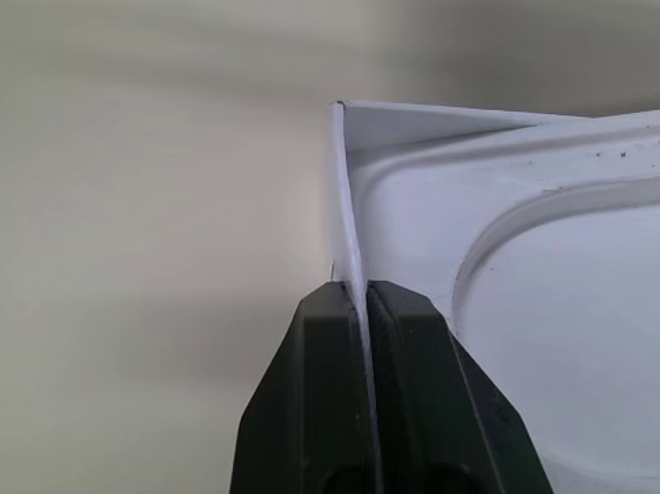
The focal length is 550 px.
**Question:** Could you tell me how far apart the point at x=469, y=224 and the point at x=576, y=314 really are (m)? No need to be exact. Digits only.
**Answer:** 0.03

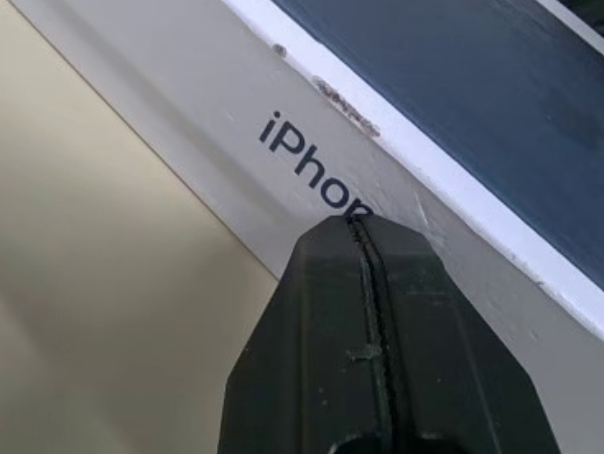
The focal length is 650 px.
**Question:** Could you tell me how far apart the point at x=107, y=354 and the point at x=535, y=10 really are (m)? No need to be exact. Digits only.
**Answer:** 0.12

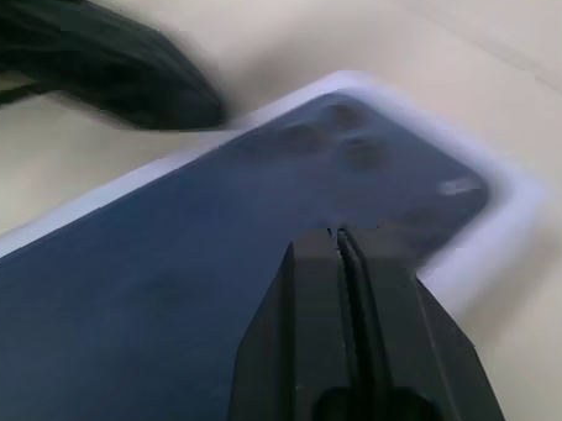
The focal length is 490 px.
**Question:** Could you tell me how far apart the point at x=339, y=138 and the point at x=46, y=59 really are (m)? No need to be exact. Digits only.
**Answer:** 0.09

